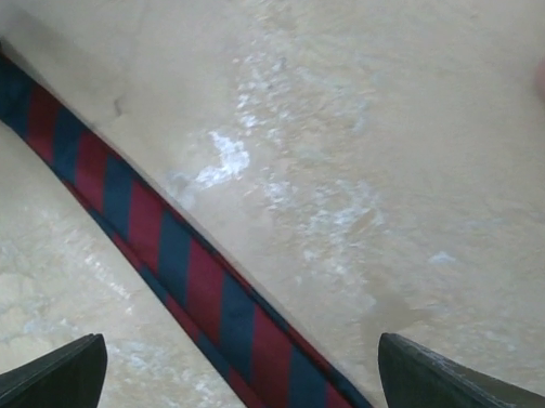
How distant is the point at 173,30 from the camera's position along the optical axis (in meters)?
0.317

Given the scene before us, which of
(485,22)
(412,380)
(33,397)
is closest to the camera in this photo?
(33,397)

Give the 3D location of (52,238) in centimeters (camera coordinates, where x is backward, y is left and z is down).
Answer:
(-30.2, 14.6, 2.3)

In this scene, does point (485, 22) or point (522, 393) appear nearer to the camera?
point (522, 393)

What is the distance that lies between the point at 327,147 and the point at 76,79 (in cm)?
18.4

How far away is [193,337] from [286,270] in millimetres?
67

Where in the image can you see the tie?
(134, 214)

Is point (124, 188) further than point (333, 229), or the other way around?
point (124, 188)

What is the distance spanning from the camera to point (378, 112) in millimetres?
277

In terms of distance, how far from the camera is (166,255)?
0.278 meters

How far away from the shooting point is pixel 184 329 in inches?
10.65

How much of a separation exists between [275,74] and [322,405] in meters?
0.194

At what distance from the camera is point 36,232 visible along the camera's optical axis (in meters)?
0.306

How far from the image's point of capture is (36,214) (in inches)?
12.16

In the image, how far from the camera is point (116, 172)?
0.972ft

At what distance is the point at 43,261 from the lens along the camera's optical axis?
0.985 ft

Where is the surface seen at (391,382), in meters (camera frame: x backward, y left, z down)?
(-0.129, -0.033, 0.049)

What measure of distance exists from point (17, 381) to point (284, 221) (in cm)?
19.4
